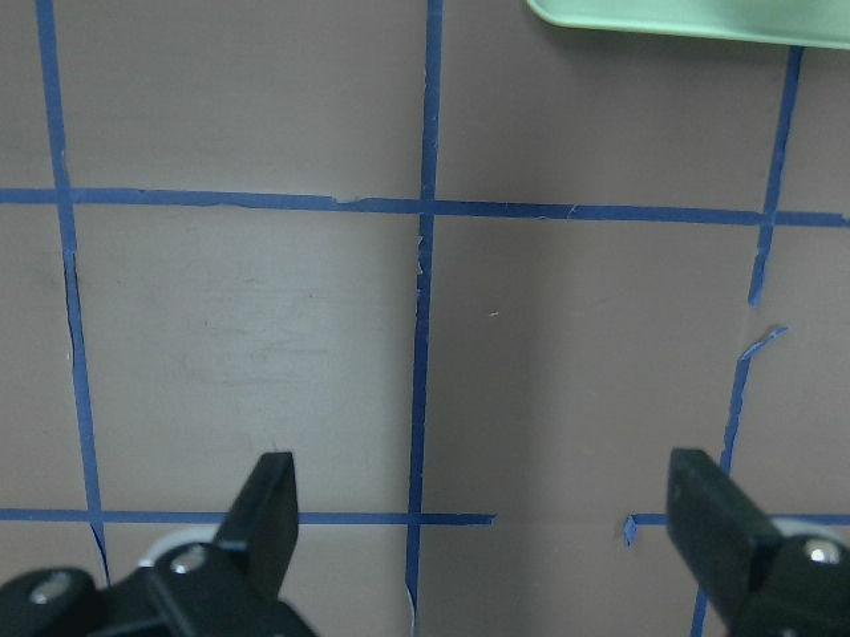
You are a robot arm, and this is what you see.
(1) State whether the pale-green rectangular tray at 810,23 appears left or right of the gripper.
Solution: Relative to my fingers, the pale-green rectangular tray at 810,23 is on my right.
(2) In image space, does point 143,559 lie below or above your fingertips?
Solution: Point 143,559 appears below the fingertips in the picture.
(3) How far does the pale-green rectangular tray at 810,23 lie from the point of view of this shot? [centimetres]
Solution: The range from the camera to the pale-green rectangular tray at 810,23 is 40.1 centimeters.
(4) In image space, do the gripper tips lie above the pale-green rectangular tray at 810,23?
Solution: No.
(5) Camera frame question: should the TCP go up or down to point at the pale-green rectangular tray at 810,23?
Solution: To aim directly at the pale-green rectangular tray at 810,23, the end effector must shift, in its own camera frame, up.
